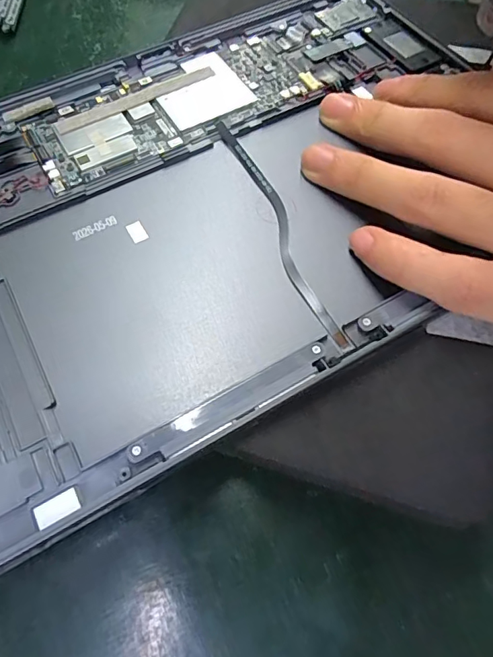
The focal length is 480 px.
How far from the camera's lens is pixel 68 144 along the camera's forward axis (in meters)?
0.185

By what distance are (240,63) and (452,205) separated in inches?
4.76

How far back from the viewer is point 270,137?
199 millimetres

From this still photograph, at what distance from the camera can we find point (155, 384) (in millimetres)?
149

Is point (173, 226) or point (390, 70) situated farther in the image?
point (390, 70)

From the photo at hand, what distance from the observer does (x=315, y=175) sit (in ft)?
0.605

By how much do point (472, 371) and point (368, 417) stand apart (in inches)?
1.45

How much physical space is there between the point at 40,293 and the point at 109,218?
39 mm

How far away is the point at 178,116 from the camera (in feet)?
0.640

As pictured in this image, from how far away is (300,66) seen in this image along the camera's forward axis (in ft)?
0.700

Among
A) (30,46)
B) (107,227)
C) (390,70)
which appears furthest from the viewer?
(30,46)

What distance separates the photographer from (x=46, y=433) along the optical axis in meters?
0.138

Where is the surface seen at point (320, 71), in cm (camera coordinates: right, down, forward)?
(3.3, -11.8, 21.2)

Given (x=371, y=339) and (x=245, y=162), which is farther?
(x=245, y=162)

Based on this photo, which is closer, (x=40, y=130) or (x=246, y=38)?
(x=40, y=130)

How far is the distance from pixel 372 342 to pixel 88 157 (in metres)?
0.127

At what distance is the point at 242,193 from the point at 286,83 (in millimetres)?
66

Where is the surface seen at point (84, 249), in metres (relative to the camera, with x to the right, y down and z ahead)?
(-0.059, -0.029, 0.167)

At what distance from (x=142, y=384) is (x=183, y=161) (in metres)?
0.094

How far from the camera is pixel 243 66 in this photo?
212 millimetres

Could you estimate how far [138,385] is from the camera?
148mm

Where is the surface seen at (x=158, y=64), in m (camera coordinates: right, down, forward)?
(-0.041, -0.123, 0.209)

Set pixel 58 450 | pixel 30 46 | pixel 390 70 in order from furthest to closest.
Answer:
1. pixel 30 46
2. pixel 390 70
3. pixel 58 450
